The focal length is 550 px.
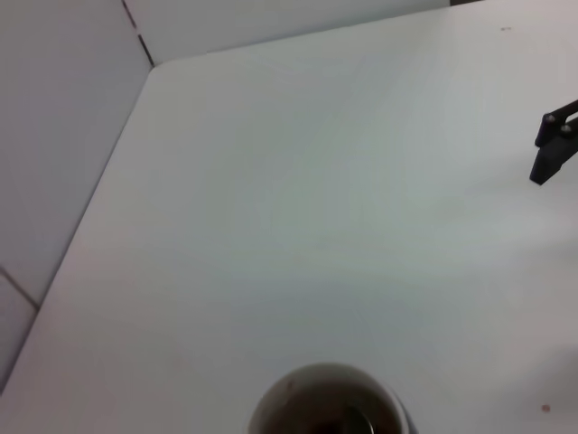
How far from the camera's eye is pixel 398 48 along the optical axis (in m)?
0.626

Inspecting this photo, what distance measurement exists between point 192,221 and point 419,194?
8.07 inches

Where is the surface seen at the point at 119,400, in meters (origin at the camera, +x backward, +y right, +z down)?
(-0.399, -0.117, 0.130)

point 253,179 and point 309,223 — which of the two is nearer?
point 309,223

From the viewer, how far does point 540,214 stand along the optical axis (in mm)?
418

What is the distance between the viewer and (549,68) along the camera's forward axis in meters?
0.534

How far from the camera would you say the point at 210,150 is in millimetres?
581

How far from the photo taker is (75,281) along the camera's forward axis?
494 mm

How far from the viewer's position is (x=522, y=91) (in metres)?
0.521

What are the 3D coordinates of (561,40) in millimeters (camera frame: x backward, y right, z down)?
(-560, 281, -181)

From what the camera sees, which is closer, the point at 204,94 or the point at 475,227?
the point at 475,227

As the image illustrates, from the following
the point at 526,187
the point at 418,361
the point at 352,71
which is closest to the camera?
the point at 418,361

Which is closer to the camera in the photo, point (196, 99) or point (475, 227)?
point (475, 227)

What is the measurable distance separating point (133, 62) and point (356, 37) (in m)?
0.277

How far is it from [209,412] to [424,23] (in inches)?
19.66

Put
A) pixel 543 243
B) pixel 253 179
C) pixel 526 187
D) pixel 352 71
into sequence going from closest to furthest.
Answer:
pixel 543 243 → pixel 526 187 → pixel 253 179 → pixel 352 71

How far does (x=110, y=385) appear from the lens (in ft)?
1.344

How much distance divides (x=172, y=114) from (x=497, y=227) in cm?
39.3

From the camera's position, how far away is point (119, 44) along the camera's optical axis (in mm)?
663

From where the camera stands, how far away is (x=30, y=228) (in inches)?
19.05

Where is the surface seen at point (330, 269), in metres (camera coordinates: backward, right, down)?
(-0.432, 0.037, 0.040)

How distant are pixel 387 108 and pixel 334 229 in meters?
0.164

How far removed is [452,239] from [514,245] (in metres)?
0.044
